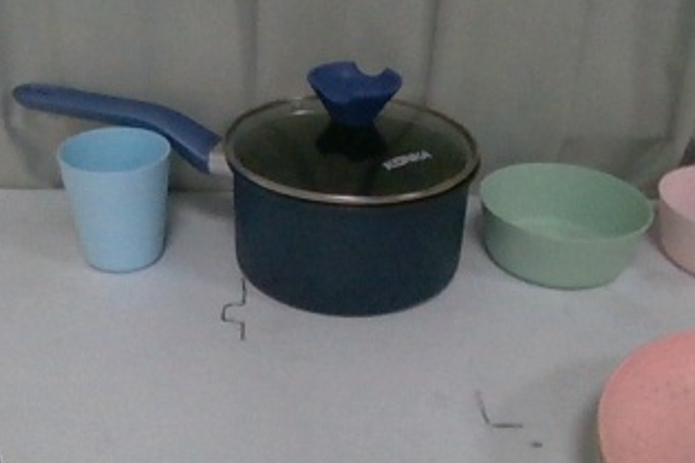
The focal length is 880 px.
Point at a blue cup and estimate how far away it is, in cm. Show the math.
Location: (111, 210)
Edges: (113, 128), (113, 272)
Size in the image = 272 − 128 = 144 px
True size ≈ 10.2 cm
Distance = focal length × true size ÷ size in the image = 880 × 10.2 ÷ 144 = 62.3 cm
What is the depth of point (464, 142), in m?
0.58
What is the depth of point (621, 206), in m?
0.64
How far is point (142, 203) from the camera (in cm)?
59.5
